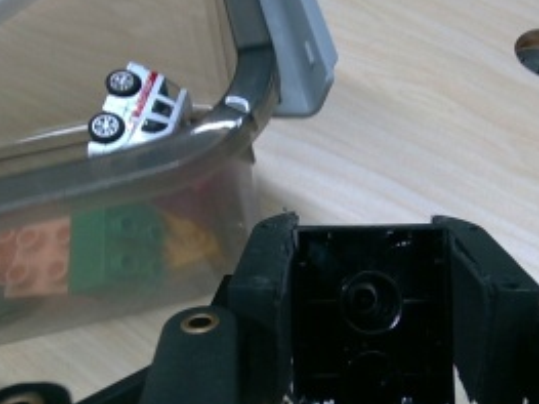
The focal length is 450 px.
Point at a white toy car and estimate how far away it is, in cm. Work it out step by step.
Pixel: (148, 103)
Opposite edges: (94, 115), (183, 89)
Apparent size = √((183 − 94)² + (115 − 89)²) = 93 px
True size ≈ 4.6 cm
Distance from the camera = focal length × true size ÷ apparent size = 450 × 4.6 ÷ 93 = 22.3 cm
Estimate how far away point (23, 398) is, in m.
0.058
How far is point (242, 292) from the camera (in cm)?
7.2
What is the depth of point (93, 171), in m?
0.103
